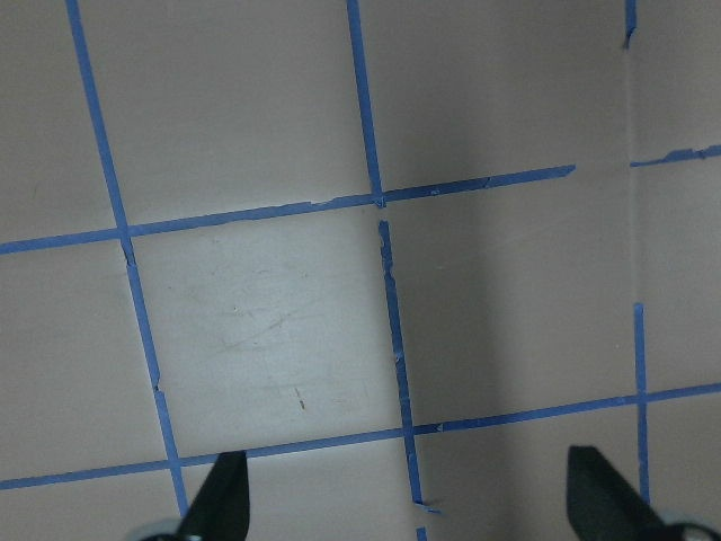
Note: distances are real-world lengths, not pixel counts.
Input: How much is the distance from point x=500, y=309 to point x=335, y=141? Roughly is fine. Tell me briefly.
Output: Straight-line distance, point x=500, y=309 to point x=335, y=141: 222 millimeters.
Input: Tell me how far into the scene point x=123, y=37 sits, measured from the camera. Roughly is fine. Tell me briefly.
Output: The distance from the camera to point x=123, y=37 is 443 millimeters.
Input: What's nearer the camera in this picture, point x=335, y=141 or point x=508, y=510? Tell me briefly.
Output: Depth-wise, of point x=335, y=141 and point x=508, y=510, the nearer is point x=335, y=141.
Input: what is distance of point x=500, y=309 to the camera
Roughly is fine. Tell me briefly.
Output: The z-distance from the camera to point x=500, y=309 is 506 millimeters.
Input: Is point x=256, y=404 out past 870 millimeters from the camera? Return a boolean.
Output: False
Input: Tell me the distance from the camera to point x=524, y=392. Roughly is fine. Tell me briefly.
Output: Point x=524, y=392 sits 526 millimeters from the camera.
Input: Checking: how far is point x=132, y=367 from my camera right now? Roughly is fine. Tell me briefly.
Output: The camera is separated from point x=132, y=367 by 506 millimeters.
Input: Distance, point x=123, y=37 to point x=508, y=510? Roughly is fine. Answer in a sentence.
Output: The segment joining point x=123, y=37 and point x=508, y=510 has a length of 583 millimeters.
